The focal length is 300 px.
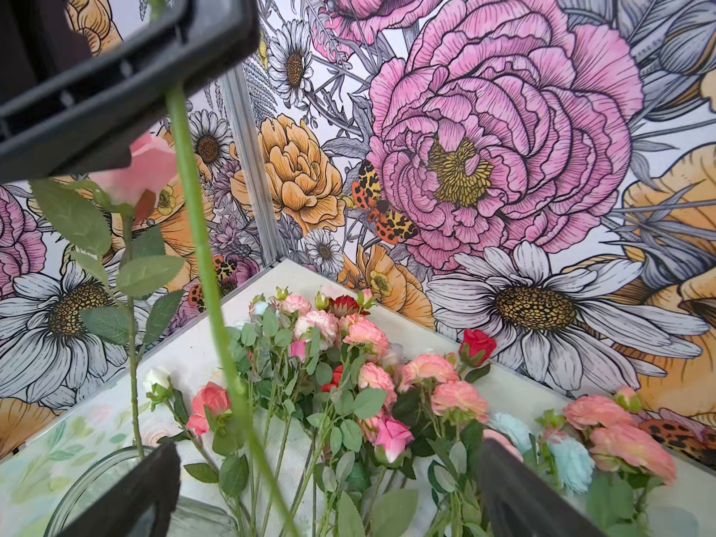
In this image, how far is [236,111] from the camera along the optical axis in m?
0.645

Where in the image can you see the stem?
(207, 278)

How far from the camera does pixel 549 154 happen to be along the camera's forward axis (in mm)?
390

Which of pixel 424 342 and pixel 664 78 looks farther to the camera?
pixel 424 342

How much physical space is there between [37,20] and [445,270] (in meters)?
0.545

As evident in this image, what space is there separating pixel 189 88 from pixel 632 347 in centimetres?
56.9

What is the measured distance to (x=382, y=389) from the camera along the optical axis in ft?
1.418

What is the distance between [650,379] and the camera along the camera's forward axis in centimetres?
45.1

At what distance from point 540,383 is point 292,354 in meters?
0.441

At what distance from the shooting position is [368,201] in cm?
58.7

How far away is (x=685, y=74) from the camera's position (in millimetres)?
307

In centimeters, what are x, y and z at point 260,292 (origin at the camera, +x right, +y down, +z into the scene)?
(-24.5, 5.7, 72.2)

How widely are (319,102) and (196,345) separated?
512mm

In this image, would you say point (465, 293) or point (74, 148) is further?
point (465, 293)

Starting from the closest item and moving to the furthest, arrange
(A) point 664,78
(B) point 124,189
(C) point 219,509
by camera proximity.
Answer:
(B) point 124,189, (A) point 664,78, (C) point 219,509

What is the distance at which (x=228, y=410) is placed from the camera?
471 millimetres

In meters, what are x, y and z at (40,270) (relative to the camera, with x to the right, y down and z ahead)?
(-0.533, 0.002, 0.449)

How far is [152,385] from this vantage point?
1.589ft
